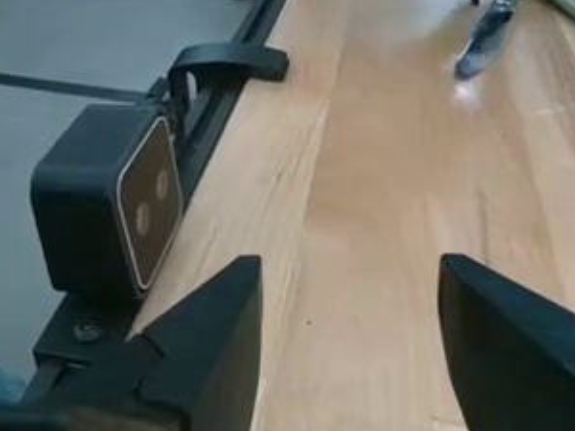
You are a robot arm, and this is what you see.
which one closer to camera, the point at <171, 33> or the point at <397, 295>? the point at <397, 295>
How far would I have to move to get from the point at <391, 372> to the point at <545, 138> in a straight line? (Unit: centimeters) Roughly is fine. roughly 16 cm
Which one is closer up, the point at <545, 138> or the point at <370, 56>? the point at <545, 138>
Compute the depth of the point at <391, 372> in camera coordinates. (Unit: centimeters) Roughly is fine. roughly 19 cm
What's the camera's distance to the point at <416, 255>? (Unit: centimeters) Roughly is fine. roughly 22 cm
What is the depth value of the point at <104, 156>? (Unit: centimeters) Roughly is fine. roughly 18 cm
